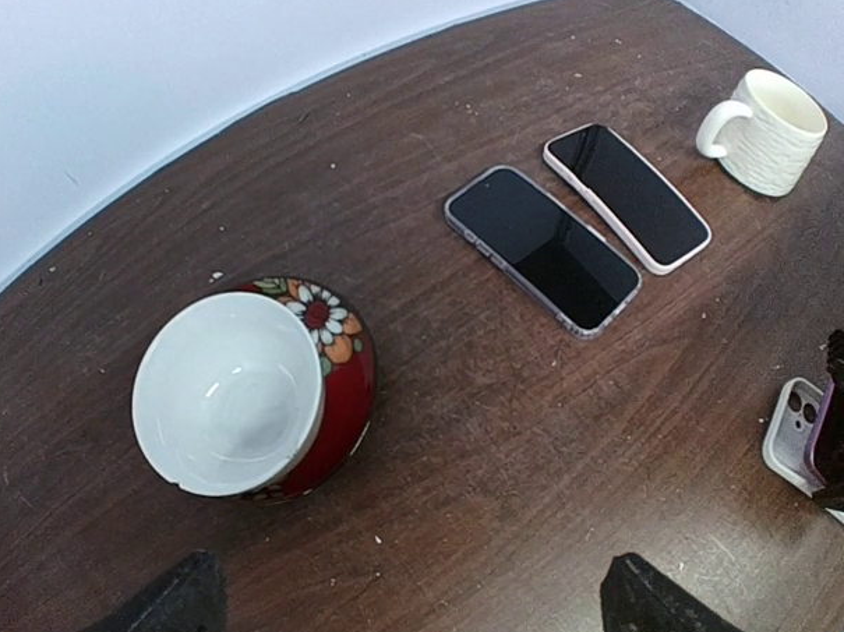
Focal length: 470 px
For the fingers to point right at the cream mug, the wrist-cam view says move up.
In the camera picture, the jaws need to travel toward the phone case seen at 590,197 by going up.
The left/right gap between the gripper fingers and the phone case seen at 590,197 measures 0.140 m right.
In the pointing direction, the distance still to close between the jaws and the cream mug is 0.286 m.
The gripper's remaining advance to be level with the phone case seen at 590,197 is 0.299 m.
